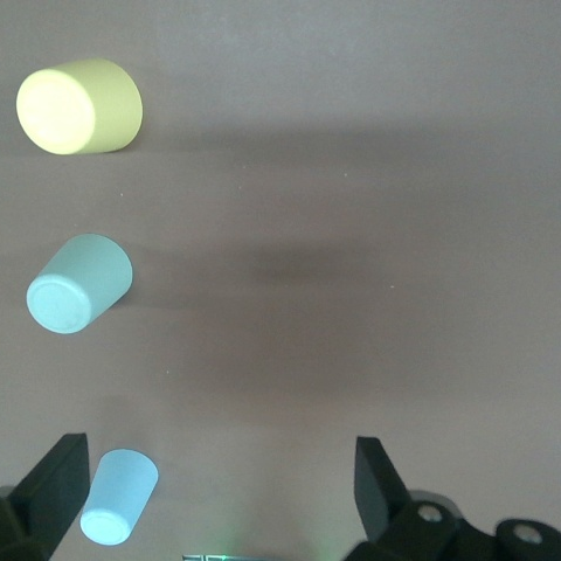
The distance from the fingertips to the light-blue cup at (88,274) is 0.271 meters.
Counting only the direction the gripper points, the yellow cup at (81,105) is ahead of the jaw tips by 0.168 meters.
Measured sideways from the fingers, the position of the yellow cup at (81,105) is 0.109 meters to the left.
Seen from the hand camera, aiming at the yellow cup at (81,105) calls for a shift up.
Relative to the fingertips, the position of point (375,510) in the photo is lower.
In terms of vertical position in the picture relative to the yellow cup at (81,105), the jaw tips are further down.
